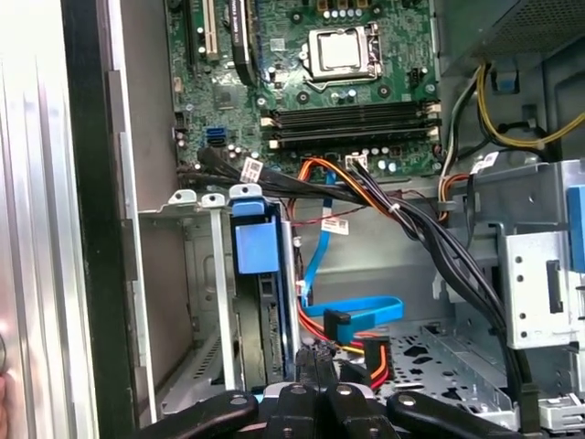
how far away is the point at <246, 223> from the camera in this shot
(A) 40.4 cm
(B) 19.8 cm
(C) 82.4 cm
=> (B)
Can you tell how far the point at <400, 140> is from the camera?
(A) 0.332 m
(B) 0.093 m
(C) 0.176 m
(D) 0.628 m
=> (A)
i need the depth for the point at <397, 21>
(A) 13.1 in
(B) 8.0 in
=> (A)
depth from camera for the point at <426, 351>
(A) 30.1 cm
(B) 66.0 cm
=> (A)
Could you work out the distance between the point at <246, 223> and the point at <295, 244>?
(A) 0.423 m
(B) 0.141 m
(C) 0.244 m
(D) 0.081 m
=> (D)
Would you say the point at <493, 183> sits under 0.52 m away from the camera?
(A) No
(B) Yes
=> (B)
